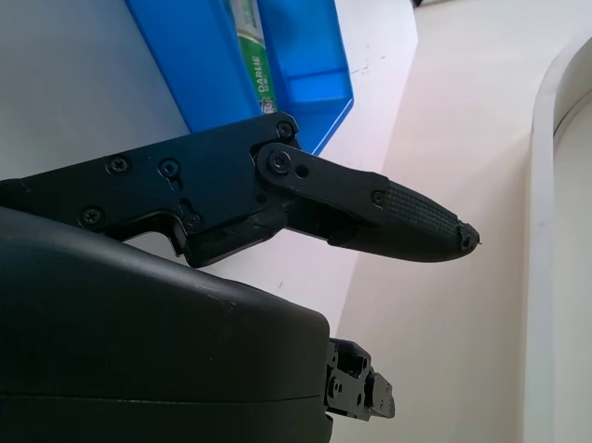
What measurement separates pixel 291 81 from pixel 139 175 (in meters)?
0.312

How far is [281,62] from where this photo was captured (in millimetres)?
349

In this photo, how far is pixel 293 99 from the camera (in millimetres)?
368

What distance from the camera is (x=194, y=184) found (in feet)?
0.259

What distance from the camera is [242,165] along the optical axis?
0.273 feet

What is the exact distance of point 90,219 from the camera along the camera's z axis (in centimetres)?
7.2

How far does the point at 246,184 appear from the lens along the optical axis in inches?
3.26

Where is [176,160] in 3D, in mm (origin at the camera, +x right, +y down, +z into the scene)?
(-26, -13, 79)

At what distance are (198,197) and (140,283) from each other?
2.5cm

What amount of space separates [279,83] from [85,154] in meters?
0.208

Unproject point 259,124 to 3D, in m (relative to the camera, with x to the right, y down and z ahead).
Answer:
(-0.009, -0.023, 0.087)

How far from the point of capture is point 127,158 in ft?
0.247

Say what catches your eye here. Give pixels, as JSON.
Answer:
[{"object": "tray", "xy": [212, 72]}, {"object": "green box", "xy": [249, 48]}]

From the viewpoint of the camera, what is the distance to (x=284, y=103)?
1.188 feet
